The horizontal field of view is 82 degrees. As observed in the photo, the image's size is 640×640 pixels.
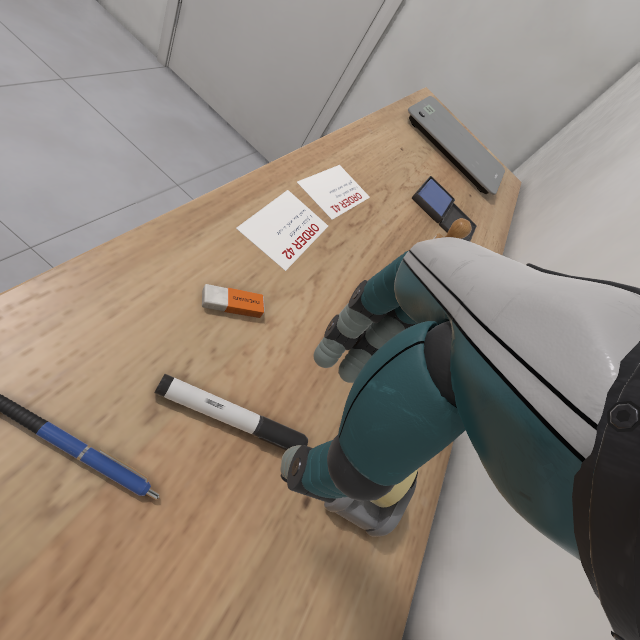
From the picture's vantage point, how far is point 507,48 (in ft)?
4.001

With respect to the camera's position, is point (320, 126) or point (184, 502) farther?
point (320, 126)

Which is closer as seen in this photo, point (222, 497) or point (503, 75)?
point (222, 497)

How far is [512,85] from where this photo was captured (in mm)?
1267

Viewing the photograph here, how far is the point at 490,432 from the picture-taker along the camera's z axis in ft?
0.219

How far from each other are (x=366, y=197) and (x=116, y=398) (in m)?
0.489

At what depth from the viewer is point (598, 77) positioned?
1160mm

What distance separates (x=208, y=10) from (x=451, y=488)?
6.668 feet

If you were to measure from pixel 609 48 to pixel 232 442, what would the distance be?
1.548m

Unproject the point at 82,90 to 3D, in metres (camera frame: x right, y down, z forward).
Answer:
(-0.956, -0.924, 1.485)

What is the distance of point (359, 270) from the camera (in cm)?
51.3

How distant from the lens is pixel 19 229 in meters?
1.095

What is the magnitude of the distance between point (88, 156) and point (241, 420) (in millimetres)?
1466

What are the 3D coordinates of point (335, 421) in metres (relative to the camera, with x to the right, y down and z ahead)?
(0.016, 0.102, 0.372)

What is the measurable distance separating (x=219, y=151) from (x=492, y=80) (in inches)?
45.84

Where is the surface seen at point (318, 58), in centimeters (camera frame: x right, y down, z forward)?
(-0.6, -106.4, 150.1)

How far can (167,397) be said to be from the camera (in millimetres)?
292

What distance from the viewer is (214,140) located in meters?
1.755

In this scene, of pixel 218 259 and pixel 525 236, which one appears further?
pixel 525 236

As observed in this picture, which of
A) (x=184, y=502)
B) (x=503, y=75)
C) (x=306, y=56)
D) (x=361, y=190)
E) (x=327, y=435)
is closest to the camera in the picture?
(x=184, y=502)

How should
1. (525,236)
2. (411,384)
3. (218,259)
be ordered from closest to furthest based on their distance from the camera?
1. (411,384)
2. (218,259)
3. (525,236)

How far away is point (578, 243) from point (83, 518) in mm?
688

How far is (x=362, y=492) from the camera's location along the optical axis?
10.6 cm
